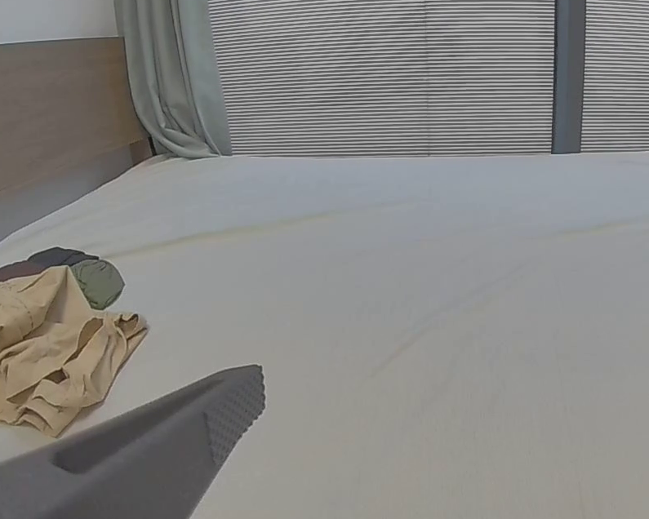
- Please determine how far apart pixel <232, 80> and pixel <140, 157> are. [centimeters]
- 45.7 centimeters
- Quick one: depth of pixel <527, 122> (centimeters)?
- 137.1 centimeters
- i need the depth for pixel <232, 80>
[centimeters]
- 159.2 centimeters
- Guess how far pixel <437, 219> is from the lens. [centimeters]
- 90.1 centimeters
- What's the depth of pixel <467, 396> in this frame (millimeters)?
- 475 millimeters
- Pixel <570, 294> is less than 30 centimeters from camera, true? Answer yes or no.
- No
